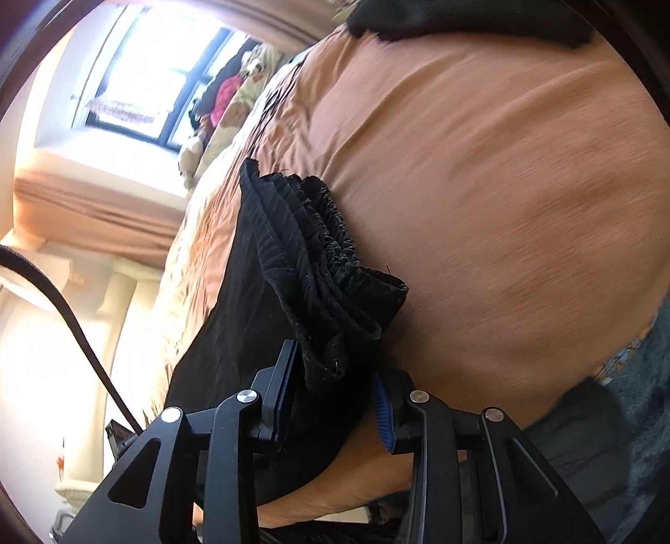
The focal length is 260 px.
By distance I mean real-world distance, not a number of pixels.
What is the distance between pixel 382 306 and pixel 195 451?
9.2 centimetres

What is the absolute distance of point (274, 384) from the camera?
0.274 feet

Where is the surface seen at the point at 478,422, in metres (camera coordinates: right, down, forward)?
(0.044, 0.042, 0.064)

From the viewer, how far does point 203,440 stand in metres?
0.063

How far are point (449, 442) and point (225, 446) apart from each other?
5.7 centimetres

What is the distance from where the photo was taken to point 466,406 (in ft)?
0.312

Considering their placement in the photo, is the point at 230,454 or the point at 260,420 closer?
the point at 230,454

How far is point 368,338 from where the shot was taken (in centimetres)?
9.9

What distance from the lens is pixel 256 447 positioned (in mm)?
66

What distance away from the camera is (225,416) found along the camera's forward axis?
0.066 metres

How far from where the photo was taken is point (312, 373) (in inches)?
3.77

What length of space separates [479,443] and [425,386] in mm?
54

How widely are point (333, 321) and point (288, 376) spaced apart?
2.8 cm

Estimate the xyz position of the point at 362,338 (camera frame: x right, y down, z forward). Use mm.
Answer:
(11, 21, 100)

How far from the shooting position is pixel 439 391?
108 mm

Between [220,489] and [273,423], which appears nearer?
[220,489]

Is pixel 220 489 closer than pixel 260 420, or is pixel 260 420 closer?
pixel 220 489
